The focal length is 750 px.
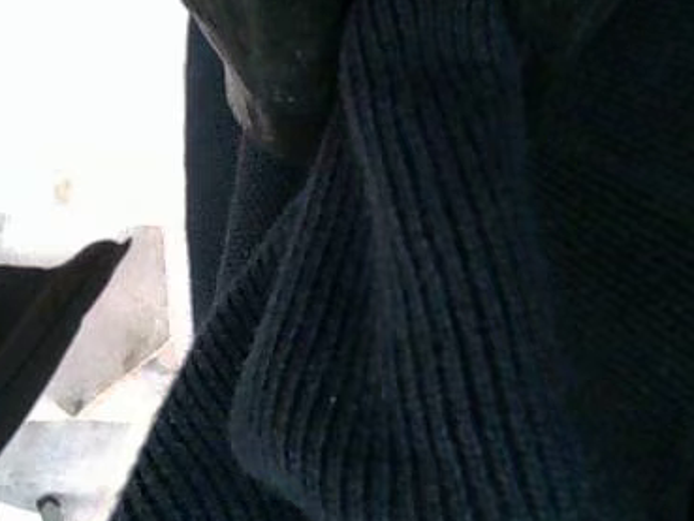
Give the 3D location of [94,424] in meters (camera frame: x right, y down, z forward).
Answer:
(-0.341, 0.220, 1.029)

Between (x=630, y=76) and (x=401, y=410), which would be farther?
(x=630, y=76)

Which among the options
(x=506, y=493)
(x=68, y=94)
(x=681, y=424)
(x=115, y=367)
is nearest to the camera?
(x=506, y=493)

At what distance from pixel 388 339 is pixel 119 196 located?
850 millimetres

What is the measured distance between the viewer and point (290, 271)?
0.210 ft

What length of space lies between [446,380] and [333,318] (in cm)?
1.1

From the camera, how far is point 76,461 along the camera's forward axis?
1065mm

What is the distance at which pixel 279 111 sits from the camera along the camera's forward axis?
0.071 meters

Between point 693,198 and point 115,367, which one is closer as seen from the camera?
point 693,198

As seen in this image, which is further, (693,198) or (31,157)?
(31,157)

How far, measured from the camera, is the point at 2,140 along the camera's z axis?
2.728 feet

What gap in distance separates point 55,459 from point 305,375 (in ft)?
3.654

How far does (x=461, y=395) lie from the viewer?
0.185 feet

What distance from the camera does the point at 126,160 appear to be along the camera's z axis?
2.764 feet

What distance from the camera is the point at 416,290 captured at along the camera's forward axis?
5.7cm

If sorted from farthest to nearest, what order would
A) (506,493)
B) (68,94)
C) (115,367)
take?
(115,367) > (68,94) > (506,493)

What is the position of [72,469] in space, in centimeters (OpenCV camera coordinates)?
(-38.6, 29.2, 107.1)

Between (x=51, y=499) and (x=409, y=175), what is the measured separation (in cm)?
117.6

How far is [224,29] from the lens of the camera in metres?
0.063

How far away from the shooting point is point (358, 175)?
0.197ft

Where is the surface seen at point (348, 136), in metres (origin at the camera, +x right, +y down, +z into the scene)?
(0.000, -0.010, 0.060)

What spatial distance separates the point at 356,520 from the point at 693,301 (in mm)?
45

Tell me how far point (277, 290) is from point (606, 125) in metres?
0.045
